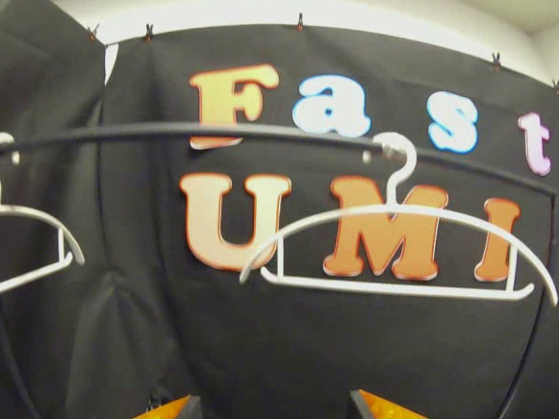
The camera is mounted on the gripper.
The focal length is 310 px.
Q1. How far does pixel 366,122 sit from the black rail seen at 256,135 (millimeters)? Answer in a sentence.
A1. The real-world distance between the black rail seen at 256,135 and pixel 366,122 is approximately 746 millimeters.

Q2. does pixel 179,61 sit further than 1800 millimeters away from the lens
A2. No

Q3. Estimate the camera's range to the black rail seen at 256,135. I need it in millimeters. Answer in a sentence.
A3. The black rail seen at 256,135 lies at roughly 304 millimeters from the camera.

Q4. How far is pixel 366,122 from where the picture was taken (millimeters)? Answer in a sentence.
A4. Measured from the camera, pixel 366,122 is 943 millimeters away.

